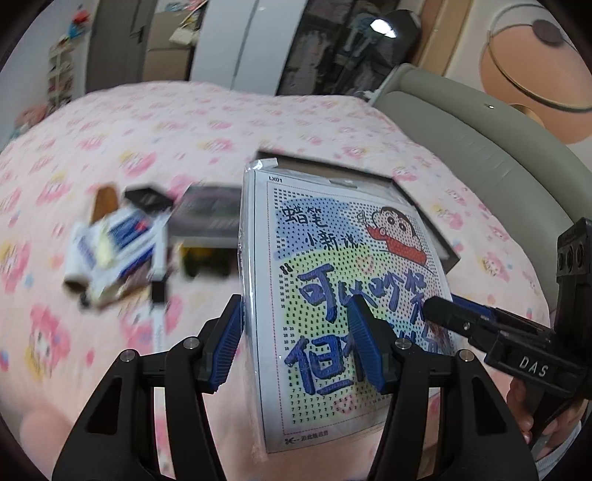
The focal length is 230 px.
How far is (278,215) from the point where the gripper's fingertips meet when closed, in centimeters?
5.2

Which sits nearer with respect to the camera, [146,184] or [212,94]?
[146,184]

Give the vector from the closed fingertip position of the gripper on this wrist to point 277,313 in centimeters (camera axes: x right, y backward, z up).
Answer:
(-0.8, 2.5, 0.0)

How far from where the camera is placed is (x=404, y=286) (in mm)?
146

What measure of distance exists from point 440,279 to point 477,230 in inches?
18.34

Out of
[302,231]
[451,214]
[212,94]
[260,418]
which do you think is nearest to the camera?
[260,418]

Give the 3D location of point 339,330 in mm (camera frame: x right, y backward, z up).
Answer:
(23, -110, -47)

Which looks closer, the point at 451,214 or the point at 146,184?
the point at 146,184

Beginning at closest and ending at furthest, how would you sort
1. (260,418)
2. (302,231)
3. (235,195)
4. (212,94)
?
(260,418) < (302,231) < (235,195) < (212,94)

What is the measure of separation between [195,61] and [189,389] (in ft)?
7.06

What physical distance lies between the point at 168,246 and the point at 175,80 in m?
2.03

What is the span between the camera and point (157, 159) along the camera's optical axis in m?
0.41

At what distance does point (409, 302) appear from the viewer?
5.54 inches

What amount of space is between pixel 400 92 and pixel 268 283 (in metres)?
1.55

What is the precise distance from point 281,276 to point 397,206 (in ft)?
0.45

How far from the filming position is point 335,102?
43.03 inches

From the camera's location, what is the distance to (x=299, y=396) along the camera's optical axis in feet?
0.28

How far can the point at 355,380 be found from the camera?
98mm

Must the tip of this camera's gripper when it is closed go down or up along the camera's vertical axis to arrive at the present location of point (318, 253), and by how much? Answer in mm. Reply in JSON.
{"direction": "up", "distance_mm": 27}

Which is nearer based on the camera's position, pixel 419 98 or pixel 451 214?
pixel 451 214

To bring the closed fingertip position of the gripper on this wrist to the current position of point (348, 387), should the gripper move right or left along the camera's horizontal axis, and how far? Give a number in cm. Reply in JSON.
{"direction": "right", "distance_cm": 2.8}

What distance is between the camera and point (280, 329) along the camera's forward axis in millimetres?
102

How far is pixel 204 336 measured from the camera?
3.10 inches

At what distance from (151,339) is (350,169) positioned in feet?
1.38

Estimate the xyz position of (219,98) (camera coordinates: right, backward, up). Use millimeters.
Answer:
(-346, -861, 660)

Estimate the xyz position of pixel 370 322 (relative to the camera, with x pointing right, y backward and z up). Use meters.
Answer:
(0.033, -0.090, -0.035)

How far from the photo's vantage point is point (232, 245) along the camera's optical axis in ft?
0.81
